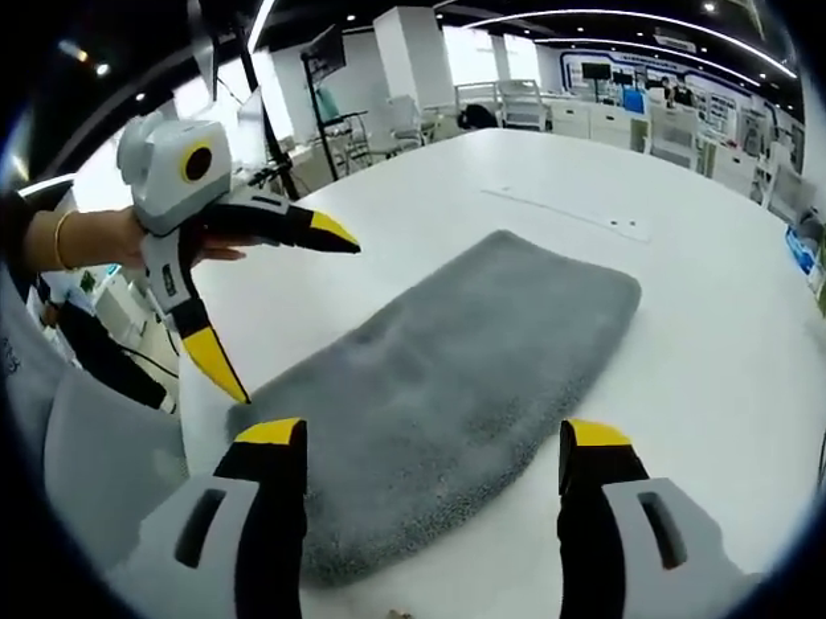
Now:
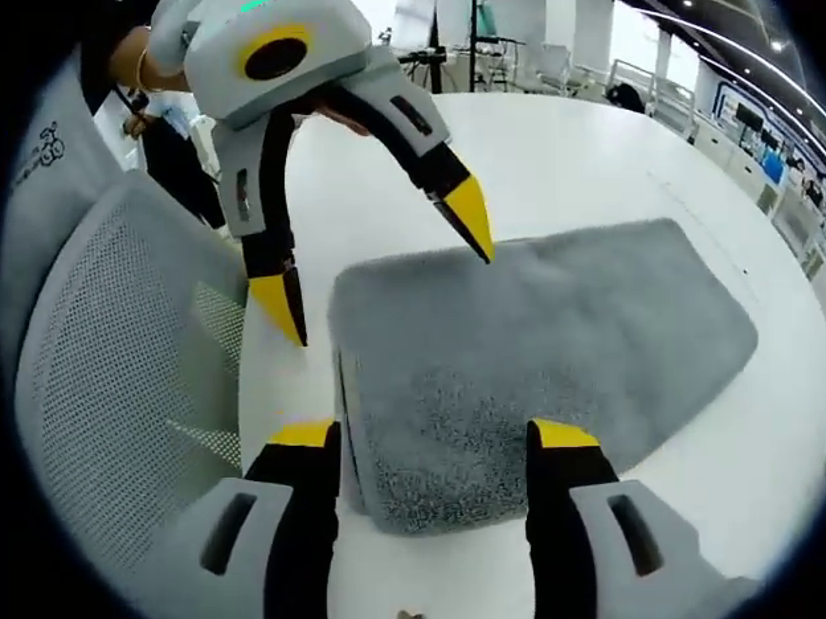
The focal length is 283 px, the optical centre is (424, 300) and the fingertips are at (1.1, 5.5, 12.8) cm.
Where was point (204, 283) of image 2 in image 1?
[155, 450]
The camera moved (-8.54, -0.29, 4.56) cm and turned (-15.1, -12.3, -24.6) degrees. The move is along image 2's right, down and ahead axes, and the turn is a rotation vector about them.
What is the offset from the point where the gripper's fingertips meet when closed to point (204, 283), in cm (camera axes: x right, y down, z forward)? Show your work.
Match in image 1: (155, 450)
Lens distortion: too large to triangulate
Depth by eye: about 19.0 cm
Right of the camera: about -19.2 cm
Down from the camera: about -1.4 cm
From the fingertips = (right, down, depth) - fingertips = (-19.2, -1.4, 19.0) - (1.1, 5.5, 12.8) = (-20.3, -6.9, 6.2) cm
Between the fingers? no
